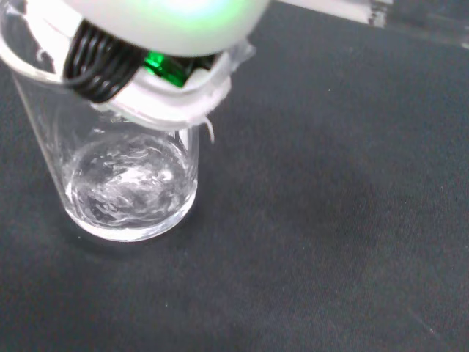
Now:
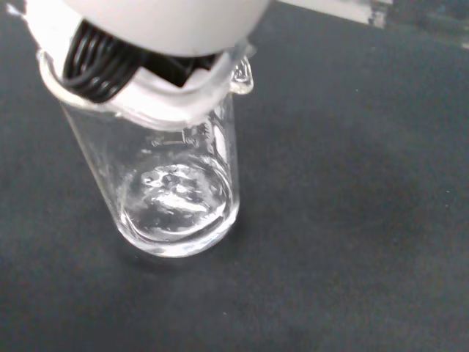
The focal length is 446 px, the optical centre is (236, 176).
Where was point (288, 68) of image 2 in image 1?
[263, 57]
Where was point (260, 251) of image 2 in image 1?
[212, 243]
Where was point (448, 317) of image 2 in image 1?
[389, 328]
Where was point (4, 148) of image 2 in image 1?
out of view
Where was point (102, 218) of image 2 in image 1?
[48, 191]
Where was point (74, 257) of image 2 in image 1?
[12, 231]
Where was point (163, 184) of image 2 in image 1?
[115, 166]
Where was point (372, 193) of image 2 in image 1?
[331, 195]
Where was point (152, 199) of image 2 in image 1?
[102, 180]
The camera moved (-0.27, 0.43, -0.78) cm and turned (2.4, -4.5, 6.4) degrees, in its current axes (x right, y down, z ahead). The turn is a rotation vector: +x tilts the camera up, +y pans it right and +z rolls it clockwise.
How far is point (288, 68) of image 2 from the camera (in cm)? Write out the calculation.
Match in image 1: (263, 57)
Lens distortion: small
With the camera's turn undone = (263, 57) rotated by (-2.4, 4.5, -6.4) degrees = (285, 72)
Parallax in y = 72 - 68 = 4 px, too small to triangulate
Depth by eye: about 30.4 cm
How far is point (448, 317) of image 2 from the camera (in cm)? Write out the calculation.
Match in image 1: (389, 328)
Lens distortion: small
With the camera's turn undone = (389, 328) rotated by (-2.4, 4.5, -6.4) degrees = (450, 334)
Parallax in y = 334 - 317 = 17 px
Pixels from centre = 334 - 176 = 158 px
Depth = (focal length * move down - pixels from centre * move ahead) / parallax = (446 * 0.43 - 158 * (-0.78)) / 17 = (191.78 - (-123.24)) / 17 = 315.02 / 17 = 18.5 cm
